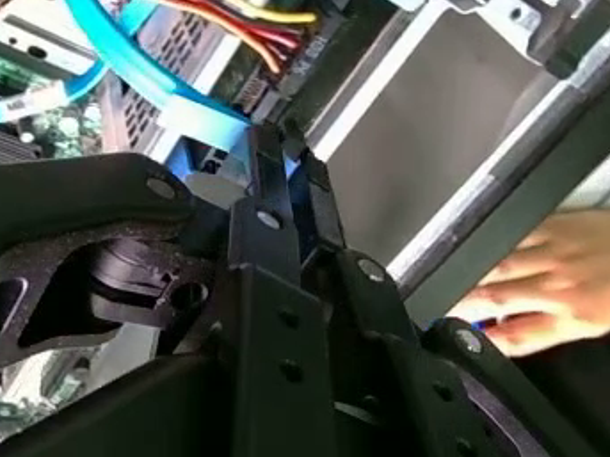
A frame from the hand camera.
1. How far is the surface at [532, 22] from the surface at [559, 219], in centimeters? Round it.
~31 cm
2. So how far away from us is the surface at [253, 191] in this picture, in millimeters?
~130 mm
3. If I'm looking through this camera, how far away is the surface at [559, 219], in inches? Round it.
~19 in
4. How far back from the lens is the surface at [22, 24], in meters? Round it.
~0.30 m
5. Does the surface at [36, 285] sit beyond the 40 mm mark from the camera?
Yes
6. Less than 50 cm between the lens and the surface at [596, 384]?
No
